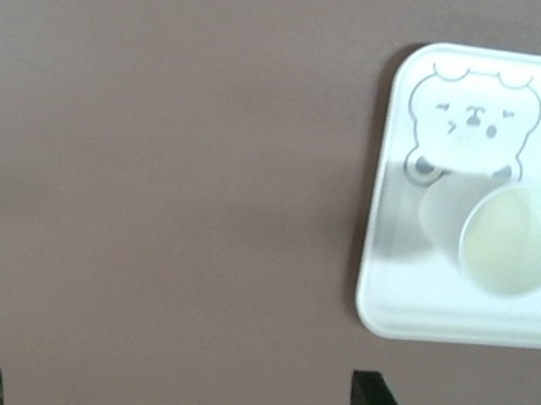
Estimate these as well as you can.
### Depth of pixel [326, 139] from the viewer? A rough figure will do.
Roughly 43 centimeters

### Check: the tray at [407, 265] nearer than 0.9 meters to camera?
Yes

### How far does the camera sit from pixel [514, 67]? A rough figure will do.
Roughly 44 centimeters

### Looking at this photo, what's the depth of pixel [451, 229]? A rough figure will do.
Roughly 44 centimeters

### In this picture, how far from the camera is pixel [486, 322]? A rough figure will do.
Roughly 49 centimeters

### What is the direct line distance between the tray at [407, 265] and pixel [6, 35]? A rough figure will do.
Roughly 33 centimeters

